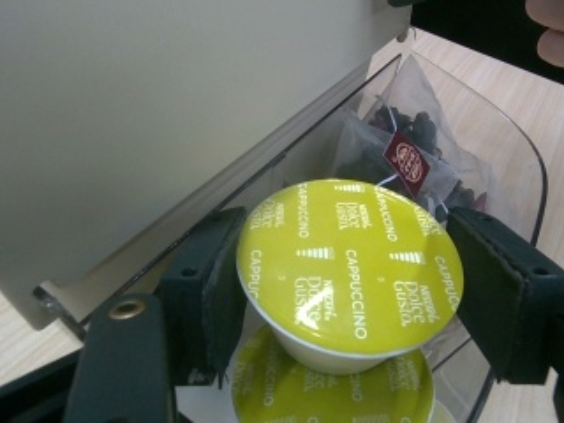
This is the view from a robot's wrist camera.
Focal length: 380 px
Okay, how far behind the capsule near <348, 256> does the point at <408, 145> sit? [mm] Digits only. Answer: 61
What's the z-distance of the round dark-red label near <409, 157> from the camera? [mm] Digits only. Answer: 139
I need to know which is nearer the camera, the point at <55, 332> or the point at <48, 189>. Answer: point at <48, 189>
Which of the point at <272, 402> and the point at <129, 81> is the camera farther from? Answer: point at <272, 402>
